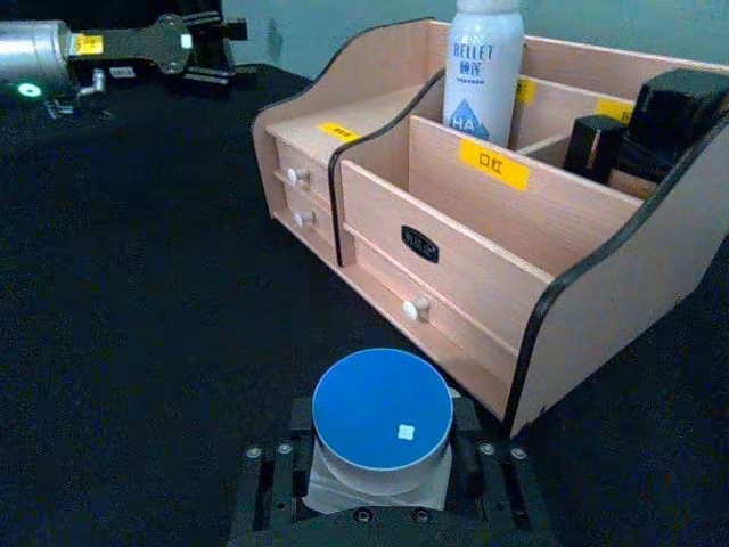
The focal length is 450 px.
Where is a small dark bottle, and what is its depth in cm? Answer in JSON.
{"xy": [684, 107], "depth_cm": 18.3}
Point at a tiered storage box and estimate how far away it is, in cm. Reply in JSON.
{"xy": [456, 228], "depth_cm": 21.2}
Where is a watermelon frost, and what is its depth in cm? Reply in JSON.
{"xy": [383, 410], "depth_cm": 14.6}
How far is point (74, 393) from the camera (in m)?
0.260
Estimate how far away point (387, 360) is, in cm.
15.8
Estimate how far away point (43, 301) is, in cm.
33.0
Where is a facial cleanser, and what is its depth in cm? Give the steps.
Pixel: (484, 70)
Endpoints: (447, 64), (519, 74)
Span in the image = √((519 − 447)² + (74 − 64)²) = 73 px
Physical span ≈ 4.3 cm
Distance from the camera = focal length × physical span / span in the image = 450 × 4.3 / 73 = 26.5 cm
